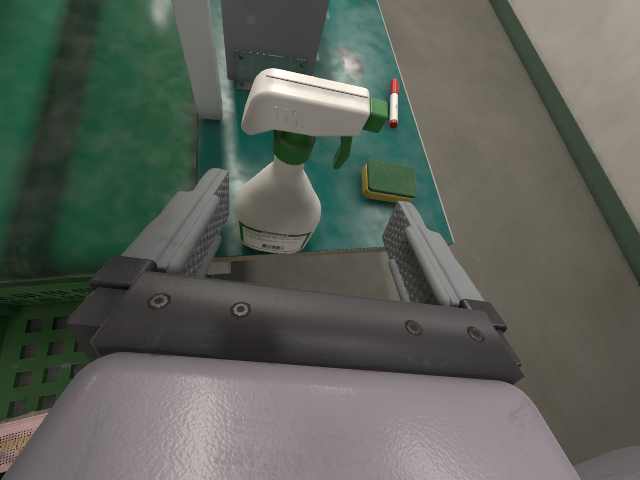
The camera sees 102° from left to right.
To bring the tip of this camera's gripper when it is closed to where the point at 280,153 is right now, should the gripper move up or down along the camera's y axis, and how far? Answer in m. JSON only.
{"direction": "up", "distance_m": 0.049}

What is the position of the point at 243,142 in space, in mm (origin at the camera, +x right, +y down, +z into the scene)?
(-134, -171, 452)

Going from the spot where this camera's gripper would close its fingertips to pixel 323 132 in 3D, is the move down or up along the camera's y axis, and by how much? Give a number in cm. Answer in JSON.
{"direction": "up", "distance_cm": 5.7}

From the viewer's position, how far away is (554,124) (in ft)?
6.939

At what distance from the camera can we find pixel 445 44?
6.992ft

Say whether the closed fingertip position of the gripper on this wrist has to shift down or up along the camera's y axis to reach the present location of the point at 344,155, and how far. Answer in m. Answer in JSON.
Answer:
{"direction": "up", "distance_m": 0.050}

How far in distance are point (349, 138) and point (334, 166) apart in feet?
0.119

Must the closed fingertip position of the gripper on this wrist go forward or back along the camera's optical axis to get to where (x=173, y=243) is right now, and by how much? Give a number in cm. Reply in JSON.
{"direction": "back", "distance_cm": 6.6}

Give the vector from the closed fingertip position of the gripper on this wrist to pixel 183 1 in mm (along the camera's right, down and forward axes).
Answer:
(-150, -250, 139)

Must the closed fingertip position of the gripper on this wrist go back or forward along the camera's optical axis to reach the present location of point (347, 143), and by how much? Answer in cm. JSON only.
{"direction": "forward", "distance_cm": 4.7}

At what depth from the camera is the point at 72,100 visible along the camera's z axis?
15.93 inches

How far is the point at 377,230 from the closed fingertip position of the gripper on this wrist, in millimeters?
323

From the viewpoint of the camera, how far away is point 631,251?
1725 mm

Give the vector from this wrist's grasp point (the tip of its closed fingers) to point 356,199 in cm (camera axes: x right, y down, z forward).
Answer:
(7.1, -5.4, 31.7)

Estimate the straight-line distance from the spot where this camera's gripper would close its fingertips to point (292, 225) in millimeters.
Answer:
151

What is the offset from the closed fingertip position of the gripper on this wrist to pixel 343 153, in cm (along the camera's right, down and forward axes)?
(2.3, -5.1, 5.7)

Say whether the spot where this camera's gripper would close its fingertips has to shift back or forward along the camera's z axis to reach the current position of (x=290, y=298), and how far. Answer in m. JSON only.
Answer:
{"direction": "back", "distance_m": 0.087}

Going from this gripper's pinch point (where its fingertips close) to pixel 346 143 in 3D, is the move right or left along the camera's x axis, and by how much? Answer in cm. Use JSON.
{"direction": "right", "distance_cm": 2.5}
